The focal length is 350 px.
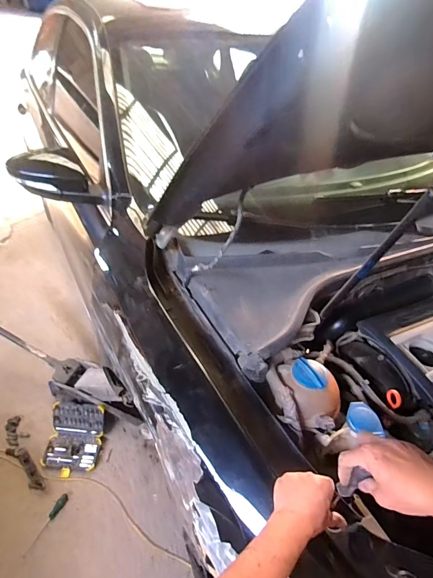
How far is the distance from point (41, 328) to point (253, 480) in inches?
83.36

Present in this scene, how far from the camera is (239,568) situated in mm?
388

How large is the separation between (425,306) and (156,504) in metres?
1.272

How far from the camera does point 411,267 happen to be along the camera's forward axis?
1.245m

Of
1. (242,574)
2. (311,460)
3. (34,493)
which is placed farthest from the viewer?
(34,493)

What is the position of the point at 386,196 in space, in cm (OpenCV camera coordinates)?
(57.5, -30.4, 123.2)

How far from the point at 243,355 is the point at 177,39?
2.087 metres

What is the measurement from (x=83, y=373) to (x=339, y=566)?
1.580m

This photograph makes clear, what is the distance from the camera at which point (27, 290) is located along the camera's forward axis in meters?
2.595

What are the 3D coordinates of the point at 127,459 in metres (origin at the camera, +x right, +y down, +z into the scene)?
(-0.415, 0.797, 1.515)

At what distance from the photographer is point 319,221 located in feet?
3.735

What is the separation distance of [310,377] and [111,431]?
1.234 meters

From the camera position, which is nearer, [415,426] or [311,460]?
[311,460]

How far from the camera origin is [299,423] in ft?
2.197

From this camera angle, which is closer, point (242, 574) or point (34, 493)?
point (242, 574)

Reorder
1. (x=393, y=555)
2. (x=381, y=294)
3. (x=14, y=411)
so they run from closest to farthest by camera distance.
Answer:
(x=393, y=555) < (x=381, y=294) < (x=14, y=411)

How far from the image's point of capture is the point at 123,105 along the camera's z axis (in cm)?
162.7

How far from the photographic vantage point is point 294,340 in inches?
32.67

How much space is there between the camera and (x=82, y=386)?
166.5cm

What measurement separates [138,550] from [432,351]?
126.0 cm

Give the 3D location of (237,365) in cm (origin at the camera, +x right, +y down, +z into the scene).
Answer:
(4.6, 17.1, 74.3)

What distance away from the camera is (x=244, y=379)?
0.724 metres
